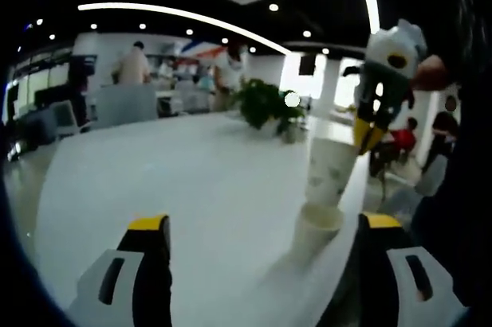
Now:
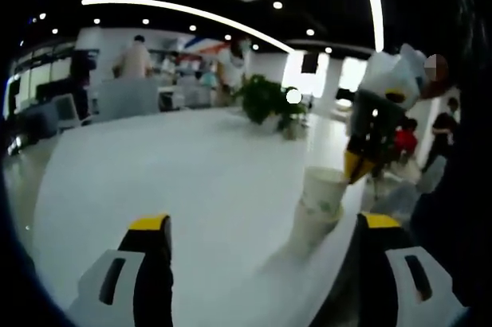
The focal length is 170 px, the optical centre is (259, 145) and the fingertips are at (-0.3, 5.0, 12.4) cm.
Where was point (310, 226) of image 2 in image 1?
[312, 233]
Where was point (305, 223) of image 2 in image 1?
[306, 232]
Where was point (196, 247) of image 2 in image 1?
[196, 251]
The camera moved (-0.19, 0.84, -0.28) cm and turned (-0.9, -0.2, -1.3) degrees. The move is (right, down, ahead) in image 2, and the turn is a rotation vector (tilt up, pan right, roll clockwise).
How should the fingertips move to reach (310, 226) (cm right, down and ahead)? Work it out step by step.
Match in image 1: (312, 233)
Lens distortion: too large to triangulate
Depth ≈ 21.5 cm
Right of the camera ≈ 7.2 cm
Down from the camera ≈ 11.6 cm
Offset = (right, down, depth) - fingertips = (7.2, 11.6, 21.5) - (-0.3, 5.0, 12.4) = (7.5, 6.6, 9.1) cm
Between the fingers? no
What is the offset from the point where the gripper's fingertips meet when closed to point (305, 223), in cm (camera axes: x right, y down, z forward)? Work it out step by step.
Match in image 1: (306, 232)
Lens distortion: too large to triangulate
Depth ≈ 21.9 cm
Right of the camera ≈ 6.6 cm
Down from the camera ≈ 11.2 cm
Offset = (right, down, depth) - fingertips = (6.6, 11.2, 21.9) - (-0.3, 5.0, 12.4) = (6.9, 6.2, 9.5) cm
Between the fingers? no
